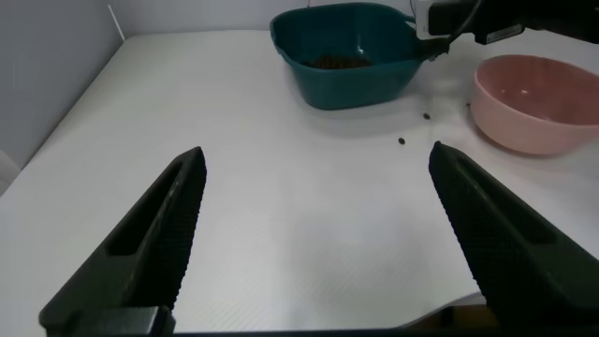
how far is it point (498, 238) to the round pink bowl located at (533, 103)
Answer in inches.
around 16.7 inches
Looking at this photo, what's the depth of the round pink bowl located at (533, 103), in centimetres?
around 39.6 centimetres
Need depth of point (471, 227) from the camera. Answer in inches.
around 3.6 inches
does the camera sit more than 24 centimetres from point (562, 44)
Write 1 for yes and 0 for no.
1
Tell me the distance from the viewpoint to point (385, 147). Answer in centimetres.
around 38.0 centimetres
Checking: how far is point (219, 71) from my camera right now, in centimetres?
around 52.3 centimetres
